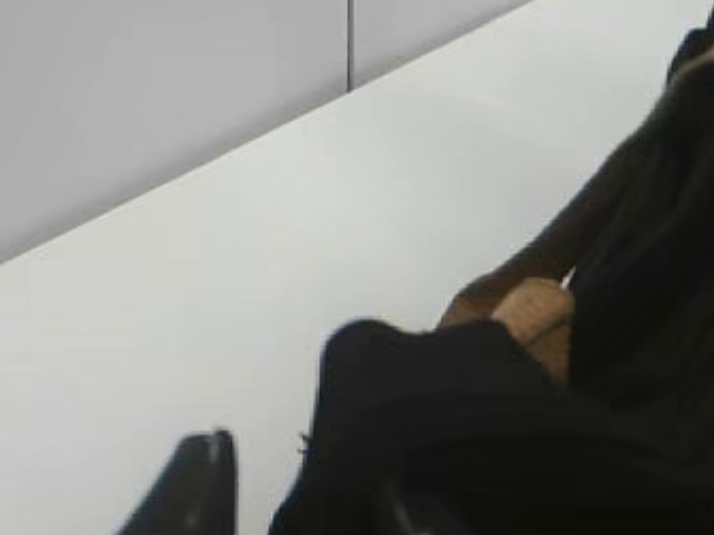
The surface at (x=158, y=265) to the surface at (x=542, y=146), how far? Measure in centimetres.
20.3 cm

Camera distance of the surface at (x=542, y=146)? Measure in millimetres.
535 mm

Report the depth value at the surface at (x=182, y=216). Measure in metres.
0.503 m

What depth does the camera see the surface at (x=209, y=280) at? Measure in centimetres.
47.0 cm

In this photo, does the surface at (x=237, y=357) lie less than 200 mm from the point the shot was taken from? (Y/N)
N

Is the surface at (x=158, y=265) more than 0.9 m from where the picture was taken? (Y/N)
N

